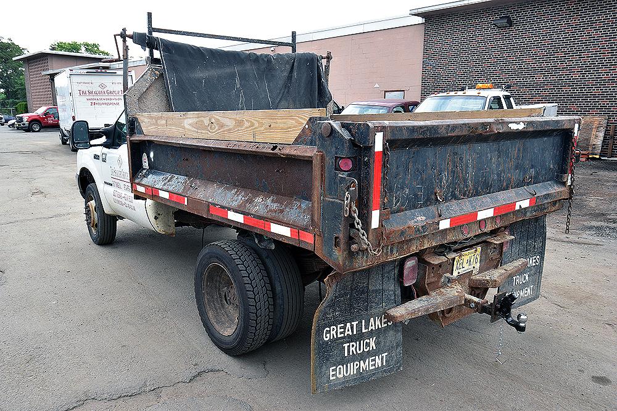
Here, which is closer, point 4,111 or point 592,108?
point 592,108

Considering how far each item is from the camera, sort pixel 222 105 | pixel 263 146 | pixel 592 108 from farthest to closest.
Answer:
pixel 592 108
pixel 222 105
pixel 263 146

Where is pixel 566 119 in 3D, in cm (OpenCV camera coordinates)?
(209, -70, 385)

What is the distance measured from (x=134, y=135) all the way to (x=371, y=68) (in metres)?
16.8

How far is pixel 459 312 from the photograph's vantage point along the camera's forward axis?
11.4 feet

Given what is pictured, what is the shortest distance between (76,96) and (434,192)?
1915 centimetres

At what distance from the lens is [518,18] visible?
16.3 metres

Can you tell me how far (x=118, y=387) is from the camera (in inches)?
132

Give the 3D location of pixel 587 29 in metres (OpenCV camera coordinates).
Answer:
(8.74, -5.52, 14.92)

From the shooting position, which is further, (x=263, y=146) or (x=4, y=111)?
(x=4, y=111)

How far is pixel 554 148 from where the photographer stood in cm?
391

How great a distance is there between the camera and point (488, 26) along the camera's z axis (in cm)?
1702

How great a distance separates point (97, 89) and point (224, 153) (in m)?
18.0

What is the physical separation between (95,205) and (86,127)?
1153 millimetres

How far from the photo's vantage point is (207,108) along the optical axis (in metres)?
5.57

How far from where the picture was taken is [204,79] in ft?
18.3

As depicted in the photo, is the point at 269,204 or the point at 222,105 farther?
the point at 222,105

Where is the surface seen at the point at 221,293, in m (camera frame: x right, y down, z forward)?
(-0.72, 0.73, 3.92)

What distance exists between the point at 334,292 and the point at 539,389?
1.72m

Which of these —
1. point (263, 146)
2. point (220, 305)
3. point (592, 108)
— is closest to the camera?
point (263, 146)

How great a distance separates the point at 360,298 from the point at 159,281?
3.18 meters

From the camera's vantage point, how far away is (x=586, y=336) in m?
4.07

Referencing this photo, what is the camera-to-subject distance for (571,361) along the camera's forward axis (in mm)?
3684
